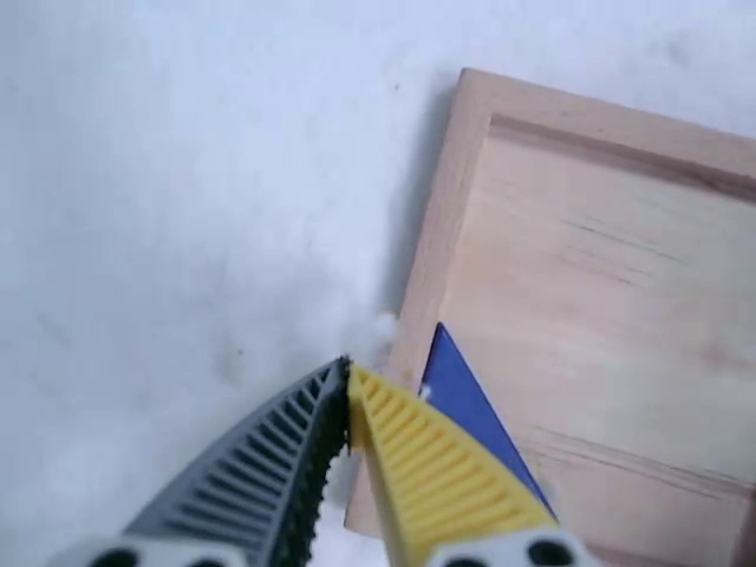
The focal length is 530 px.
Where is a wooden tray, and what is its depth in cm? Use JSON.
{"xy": [584, 266], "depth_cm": 14.3}
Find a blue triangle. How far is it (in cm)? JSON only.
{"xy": [457, 396], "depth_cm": 13.9}
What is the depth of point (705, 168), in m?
0.139
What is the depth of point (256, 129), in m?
0.142
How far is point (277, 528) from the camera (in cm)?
8.0
